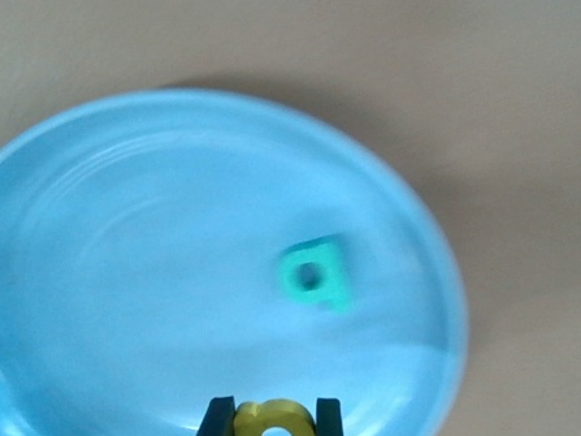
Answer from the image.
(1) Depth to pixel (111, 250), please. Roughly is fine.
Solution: Approximately 19 centimetres
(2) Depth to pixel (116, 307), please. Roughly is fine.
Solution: Approximately 20 centimetres
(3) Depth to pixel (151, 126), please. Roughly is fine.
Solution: Approximately 17 centimetres
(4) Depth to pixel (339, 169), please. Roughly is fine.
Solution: Approximately 17 centimetres
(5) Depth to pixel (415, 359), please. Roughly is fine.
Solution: Approximately 20 centimetres
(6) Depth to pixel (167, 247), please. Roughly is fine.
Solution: Approximately 19 centimetres
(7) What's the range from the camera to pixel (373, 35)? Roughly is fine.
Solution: Approximately 17 centimetres
